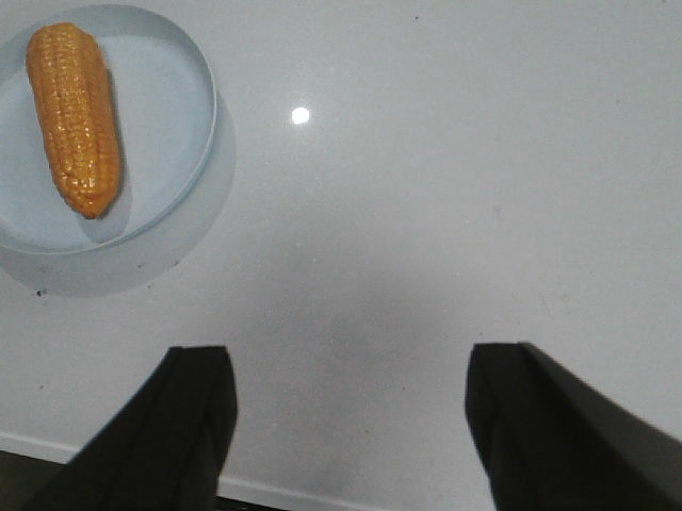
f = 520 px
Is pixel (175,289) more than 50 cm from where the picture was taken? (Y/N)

N

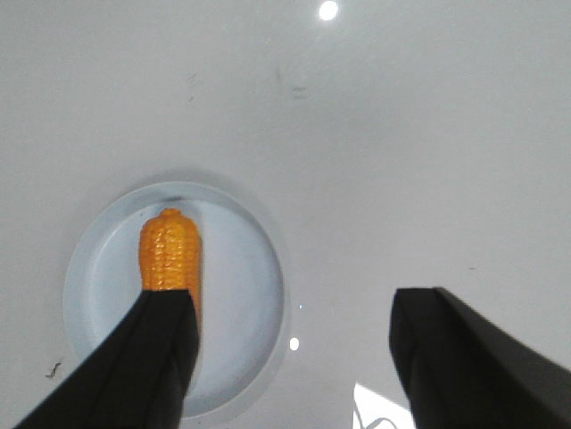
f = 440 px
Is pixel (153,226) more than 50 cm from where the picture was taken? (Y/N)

N

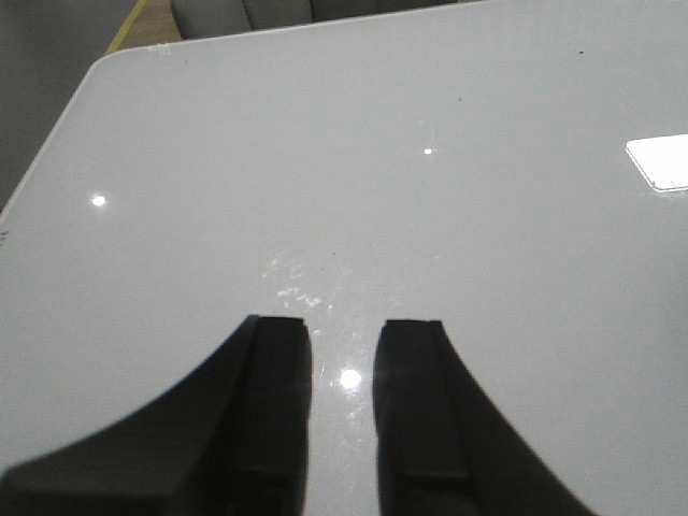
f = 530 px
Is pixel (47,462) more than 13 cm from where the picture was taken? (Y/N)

N

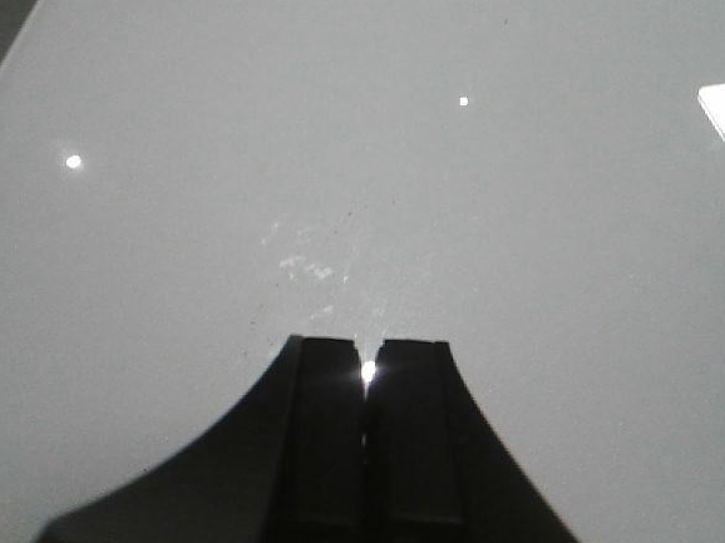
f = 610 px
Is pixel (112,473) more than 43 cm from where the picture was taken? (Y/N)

N

